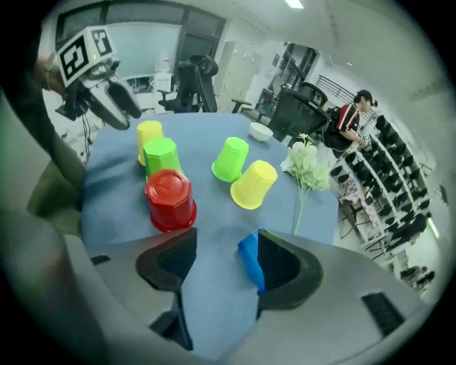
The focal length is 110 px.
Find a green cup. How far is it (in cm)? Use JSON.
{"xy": [226, 167], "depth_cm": 21.7}
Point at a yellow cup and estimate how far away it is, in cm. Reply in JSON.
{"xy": [249, 190], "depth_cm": 18.4}
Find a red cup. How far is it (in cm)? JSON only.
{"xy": [168, 189], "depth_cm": 10.1}
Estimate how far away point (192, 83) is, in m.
1.005
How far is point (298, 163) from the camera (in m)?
0.292
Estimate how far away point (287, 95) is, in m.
0.672
